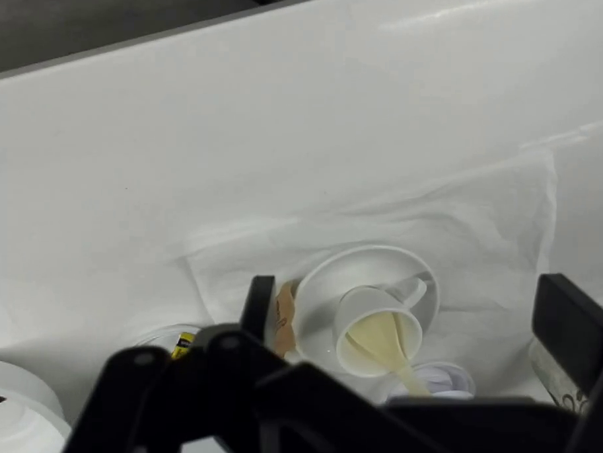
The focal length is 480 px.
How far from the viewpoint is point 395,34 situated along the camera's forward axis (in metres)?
0.298

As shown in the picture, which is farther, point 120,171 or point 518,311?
point 518,311

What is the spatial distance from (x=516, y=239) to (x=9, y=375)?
0.380 metres

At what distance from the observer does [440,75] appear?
1.030 feet

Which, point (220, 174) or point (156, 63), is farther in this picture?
point (220, 174)

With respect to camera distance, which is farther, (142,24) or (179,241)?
(142,24)

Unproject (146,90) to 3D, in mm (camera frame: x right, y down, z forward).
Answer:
(-91, -80, 290)

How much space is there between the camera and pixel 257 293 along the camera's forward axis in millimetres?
141

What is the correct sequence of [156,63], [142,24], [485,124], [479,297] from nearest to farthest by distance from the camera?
[156,63] → [485,124] → [479,297] → [142,24]

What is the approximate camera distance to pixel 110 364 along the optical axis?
10.8 cm

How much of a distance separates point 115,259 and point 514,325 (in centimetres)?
33.3

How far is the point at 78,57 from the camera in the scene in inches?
11.16

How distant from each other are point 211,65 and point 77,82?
76 millimetres

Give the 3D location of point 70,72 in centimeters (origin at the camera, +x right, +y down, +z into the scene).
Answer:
(-13.0, -8.7, 27.9)

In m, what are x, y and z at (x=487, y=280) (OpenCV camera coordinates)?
(0.152, 0.044, 0.392)

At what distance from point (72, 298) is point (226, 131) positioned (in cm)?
16.0

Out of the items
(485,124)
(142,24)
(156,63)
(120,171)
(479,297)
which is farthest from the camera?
(142,24)

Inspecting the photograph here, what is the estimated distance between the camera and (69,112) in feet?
0.945

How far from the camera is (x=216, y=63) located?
289 millimetres

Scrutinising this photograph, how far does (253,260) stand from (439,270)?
146 mm

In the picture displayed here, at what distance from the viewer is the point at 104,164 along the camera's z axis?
11.98 inches

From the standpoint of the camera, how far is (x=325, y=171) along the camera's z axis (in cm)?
33.1

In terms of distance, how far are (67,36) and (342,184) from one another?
0.942 meters
